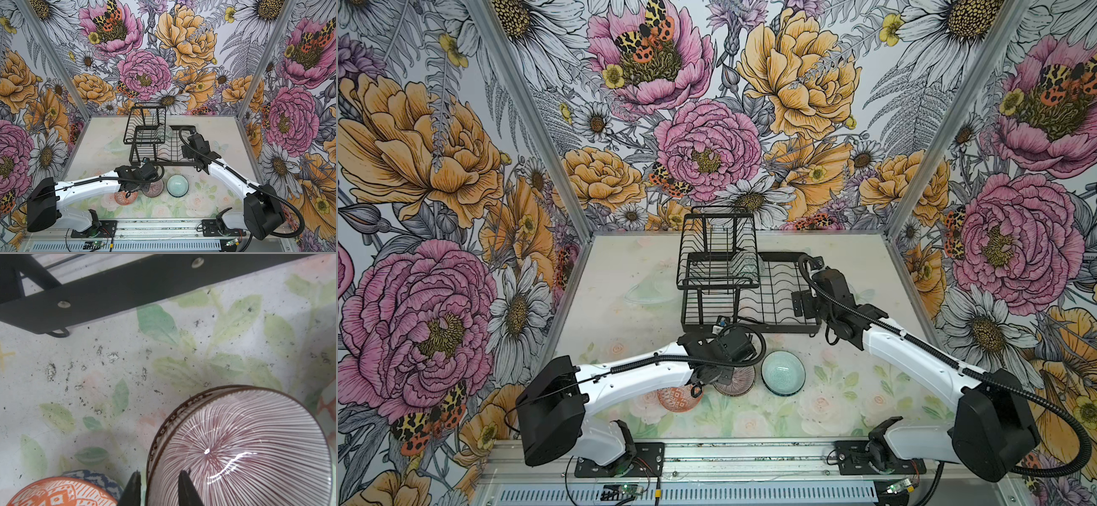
Input: Gripper aimed at the pink ribbed bowl at pixel (248, 454), within 1.8 in?
Output: nope
Input: How much reach is still needed along the approach axis to get level with the pink ribbed bowl at pixel (248, 454) (inches)?
Output: 1.0 in
